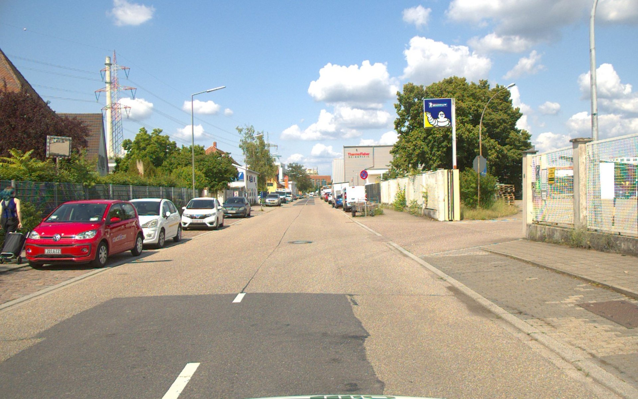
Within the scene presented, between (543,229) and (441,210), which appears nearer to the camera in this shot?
(543,229)

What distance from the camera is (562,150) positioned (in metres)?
13.9

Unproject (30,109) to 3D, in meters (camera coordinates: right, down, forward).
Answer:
(-15.67, -4.42, 28.62)

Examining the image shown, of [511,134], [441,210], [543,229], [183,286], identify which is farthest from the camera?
[511,134]

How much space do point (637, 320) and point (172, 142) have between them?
53453 mm

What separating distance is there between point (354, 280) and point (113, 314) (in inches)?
166

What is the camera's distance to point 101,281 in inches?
410

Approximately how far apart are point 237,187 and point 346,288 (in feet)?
205

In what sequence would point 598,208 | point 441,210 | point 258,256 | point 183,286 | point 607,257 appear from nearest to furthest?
1. point 183,286
2. point 607,257
3. point 598,208
4. point 258,256
5. point 441,210

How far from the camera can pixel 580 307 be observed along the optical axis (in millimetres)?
7098

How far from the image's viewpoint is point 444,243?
1588 centimetres

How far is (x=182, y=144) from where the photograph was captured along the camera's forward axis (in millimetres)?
58503

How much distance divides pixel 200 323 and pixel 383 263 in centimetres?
618

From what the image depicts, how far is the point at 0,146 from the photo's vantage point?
88.2ft

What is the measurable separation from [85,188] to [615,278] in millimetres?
18648

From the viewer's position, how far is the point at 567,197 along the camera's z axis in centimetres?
1358

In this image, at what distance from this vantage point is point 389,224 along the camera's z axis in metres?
24.9

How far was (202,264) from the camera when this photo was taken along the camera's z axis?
1255 centimetres

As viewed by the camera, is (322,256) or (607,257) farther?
(322,256)

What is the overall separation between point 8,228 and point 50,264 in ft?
6.69

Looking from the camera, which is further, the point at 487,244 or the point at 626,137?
the point at 487,244

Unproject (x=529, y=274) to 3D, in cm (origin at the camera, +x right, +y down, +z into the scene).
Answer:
(365, 133, 955)

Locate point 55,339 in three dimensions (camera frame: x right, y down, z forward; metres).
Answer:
(-3.07, 1.56, 6.13)
